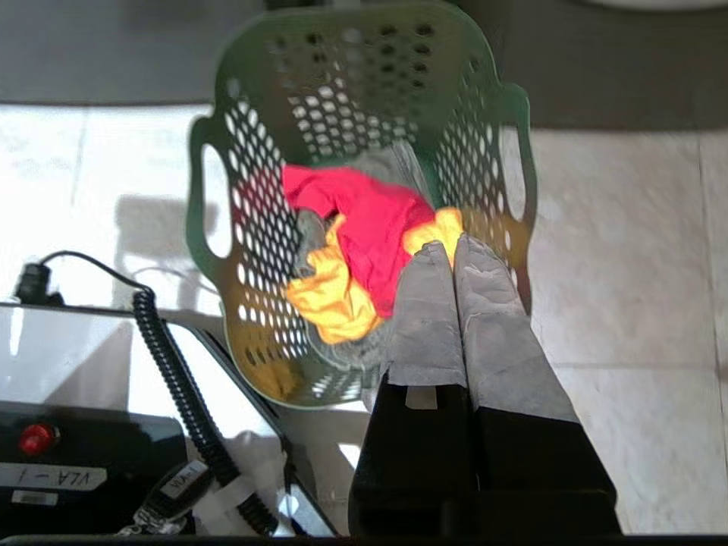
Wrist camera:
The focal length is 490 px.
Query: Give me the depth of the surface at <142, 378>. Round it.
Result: roughly 50 centimeters
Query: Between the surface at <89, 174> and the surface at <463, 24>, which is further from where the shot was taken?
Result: the surface at <89, 174>
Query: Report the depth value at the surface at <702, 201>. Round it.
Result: roughly 74 centimeters
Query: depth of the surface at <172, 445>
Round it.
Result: roughly 49 centimeters
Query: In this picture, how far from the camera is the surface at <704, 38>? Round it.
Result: roughly 54 centimeters
